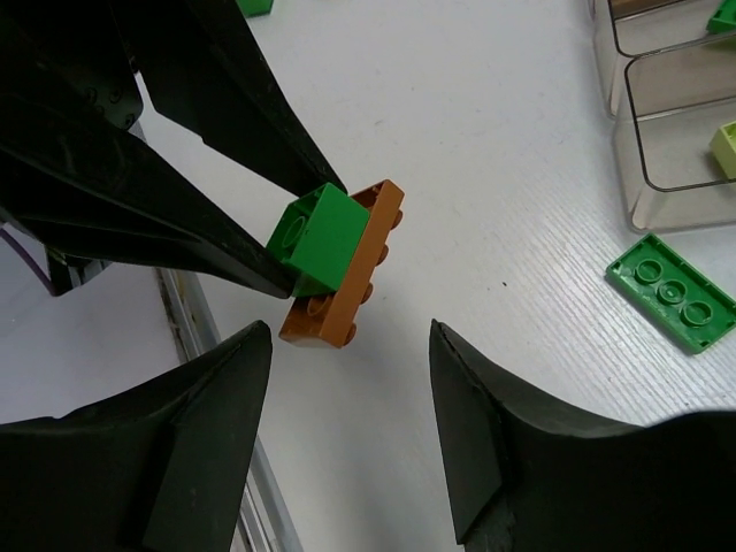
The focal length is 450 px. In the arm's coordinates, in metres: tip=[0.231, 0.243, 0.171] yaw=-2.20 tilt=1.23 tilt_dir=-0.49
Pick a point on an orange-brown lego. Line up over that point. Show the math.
Orange-brown lego: pixel (317, 321)
Going straight down, the gripper lands at: (349, 332)
Gap right in the image ≈ -0.008 m
Gap up in the image ≈ 0.003 m
Image right, in the arm's axes = (cos(yaw), sin(yaw)) = (cos(-2.20), sin(-2.20)) = (-0.589, -0.808)
Image up, in the arm's axes = (-sin(yaw), cos(yaw)) = (0.808, -0.589)
Move = gap right * image right + gap up * image up = -0.008 * (-0.589, -0.808) + 0.003 * (0.808, -0.589) = (0.007, 0.005) m
Goal = tip + move = (0.231, 0.243) + (0.007, 0.005) = (0.238, 0.248) m
Distance to move = sqrt(0.007^2 + 0.005^2) = 0.009 m
Lined up before the move (within 0.02 m)? 0.009 < 0.02, so yes
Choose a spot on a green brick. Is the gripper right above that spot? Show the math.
Green brick: pixel (719, 148)
Going straight down, the gripper lands at: (349, 332)
Gap right in the image ≈ 0.163 m
Gap up in the image ≈ 0.120 m
Image right, in the arm's axes = (cos(yaw), sin(yaw)) = (cos(-2.20), sin(-2.20)) = (-0.589, -0.808)
Image up, in the arm's axes = (-sin(yaw), cos(yaw)) = (0.808, -0.589)
Move = gap right * image right + gap up * image up = 0.163 * (-0.589, -0.808) + 0.120 * (0.808, -0.589) = (0.001, -0.202) m
Goal = tip + move = (0.231, 0.243) + (0.001, -0.202) = (0.232, 0.041) m
Distance to move = sqrt(0.001^2 + (-0.202)^2) = 0.202 m
Lined up (within 0.02 m)? 0.202 >= 0.02, so no
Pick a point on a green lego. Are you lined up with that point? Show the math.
Green lego: pixel (683, 301)
Going straight down, the gripper lands at: (349, 332)
Gap right in the image ≈ 0.134 m
Gap up in the image ≈ 0.037 m
Image right, in the arm's axes = (cos(yaw), sin(yaw)) = (cos(-2.20), sin(-2.20)) = (-0.589, -0.808)
Image up, in the arm's axes = (-sin(yaw), cos(yaw)) = (0.808, -0.589)
Move = gap right * image right + gap up * image up = 0.134 * (-0.589, -0.808) + 0.037 * (0.808, -0.589) = (-0.049, -0.130) m
Goal = tip + move = (0.231, 0.243) + (-0.049, -0.130) = (0.182, 0.113) m
Distance to move = sqrt((-0.049)^2 + (-0.130)^2) = 0.139 m
Lined up (within 0.02 m)? 0.139 >= 0.02, so no
